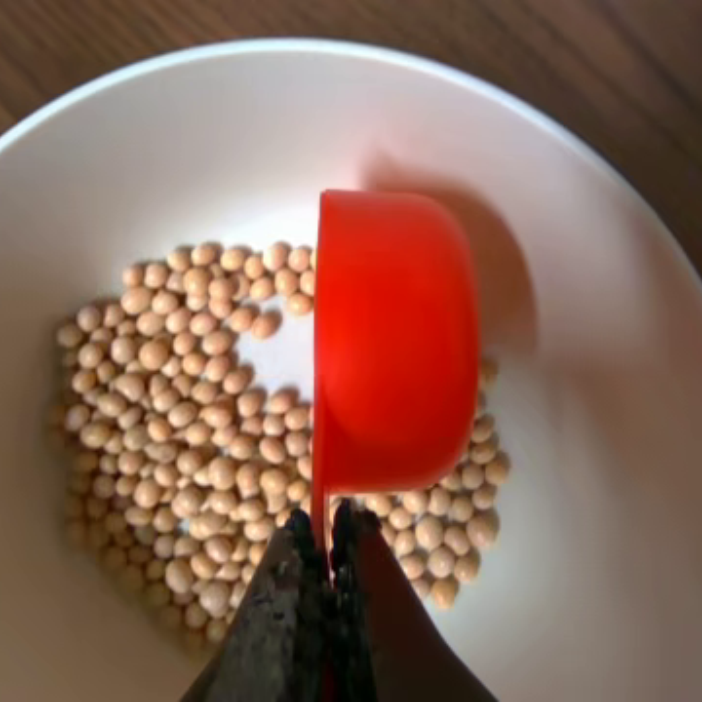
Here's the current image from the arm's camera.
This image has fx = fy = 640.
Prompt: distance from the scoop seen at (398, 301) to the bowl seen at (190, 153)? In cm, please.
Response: 6.3 cm

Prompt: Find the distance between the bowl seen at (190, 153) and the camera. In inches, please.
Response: 5.4 in

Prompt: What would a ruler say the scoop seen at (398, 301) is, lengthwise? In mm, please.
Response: 54 mm

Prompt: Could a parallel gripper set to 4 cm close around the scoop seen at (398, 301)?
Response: Yes

